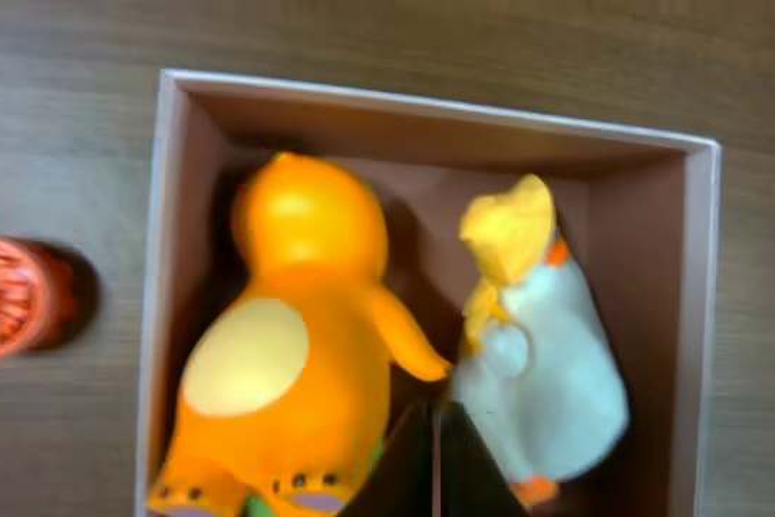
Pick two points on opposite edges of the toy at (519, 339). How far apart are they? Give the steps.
True size ~ 12.0 cm
Opposite edges: (471, 205), (569, 478)
Size in the image = sqrt((569 - 471)**2 + (478 - 205)**2) = 290 px
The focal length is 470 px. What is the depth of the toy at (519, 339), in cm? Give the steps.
Distance from the camera = focal length * true size / size in the image = 470 * 12.0 / 290 = 19.4 cm
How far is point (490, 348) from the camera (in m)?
0.190
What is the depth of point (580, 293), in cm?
21.3
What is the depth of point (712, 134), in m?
0.283
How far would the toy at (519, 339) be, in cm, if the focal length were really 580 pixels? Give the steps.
Distance from the camera = focal length * true size / size in the image = 580 * 12.0 / 290 = 24.0 cm
